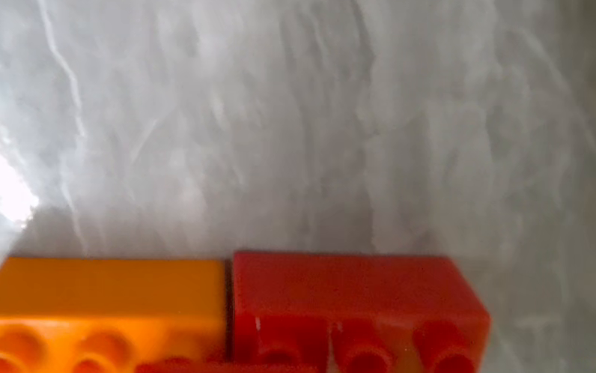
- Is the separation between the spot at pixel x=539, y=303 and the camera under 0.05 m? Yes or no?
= No.
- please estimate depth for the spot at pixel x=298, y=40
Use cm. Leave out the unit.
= 9.4
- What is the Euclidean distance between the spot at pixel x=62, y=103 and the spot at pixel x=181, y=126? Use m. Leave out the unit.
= 0.023
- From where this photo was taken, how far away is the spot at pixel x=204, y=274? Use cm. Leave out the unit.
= 10.5
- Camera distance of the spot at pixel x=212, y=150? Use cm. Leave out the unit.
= 10.0
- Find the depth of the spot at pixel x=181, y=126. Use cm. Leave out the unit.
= 9.7
